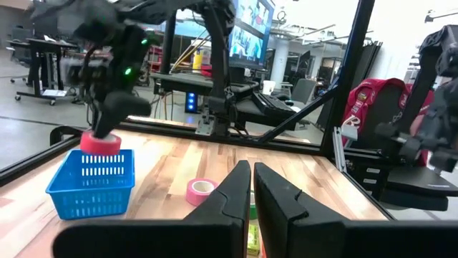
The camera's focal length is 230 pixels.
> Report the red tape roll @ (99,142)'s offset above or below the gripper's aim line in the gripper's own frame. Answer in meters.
down by 0.09 m
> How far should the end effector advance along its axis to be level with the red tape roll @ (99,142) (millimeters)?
245 mm
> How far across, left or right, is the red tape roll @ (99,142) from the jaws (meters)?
left by 0.22 m
